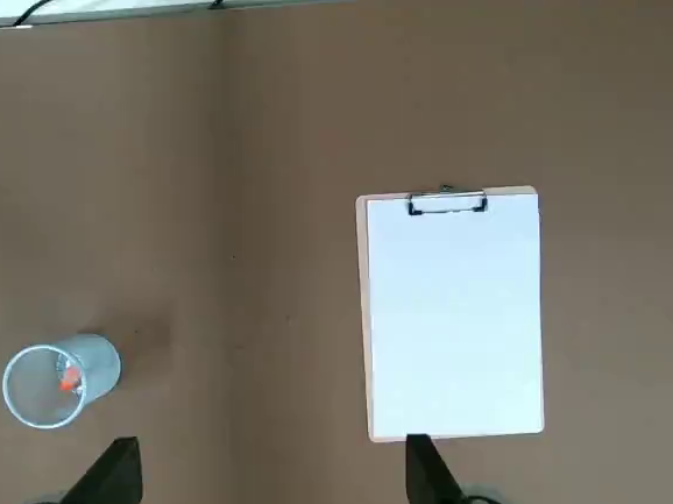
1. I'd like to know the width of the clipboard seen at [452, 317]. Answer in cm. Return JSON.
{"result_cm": 22.4}
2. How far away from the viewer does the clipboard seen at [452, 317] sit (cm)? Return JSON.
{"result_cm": 56.5}
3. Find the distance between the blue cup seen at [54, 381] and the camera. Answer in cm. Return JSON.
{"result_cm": 53.3}
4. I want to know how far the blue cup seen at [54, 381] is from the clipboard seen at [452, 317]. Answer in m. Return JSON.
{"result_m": 0.490}
